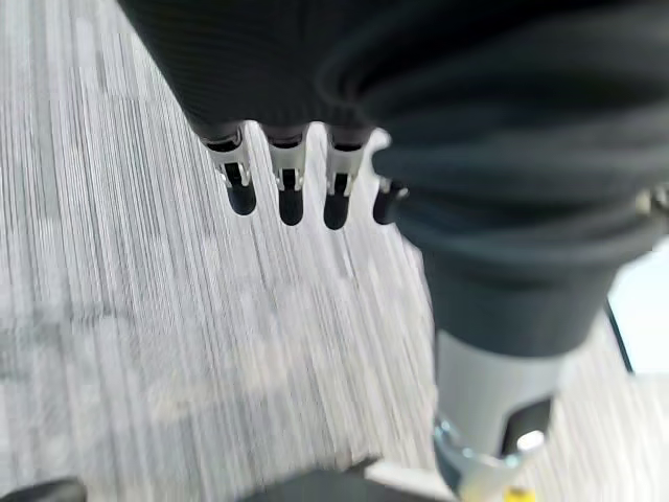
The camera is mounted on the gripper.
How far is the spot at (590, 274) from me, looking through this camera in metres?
0.074
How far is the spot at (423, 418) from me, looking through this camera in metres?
0.840
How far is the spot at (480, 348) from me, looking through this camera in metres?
0.093
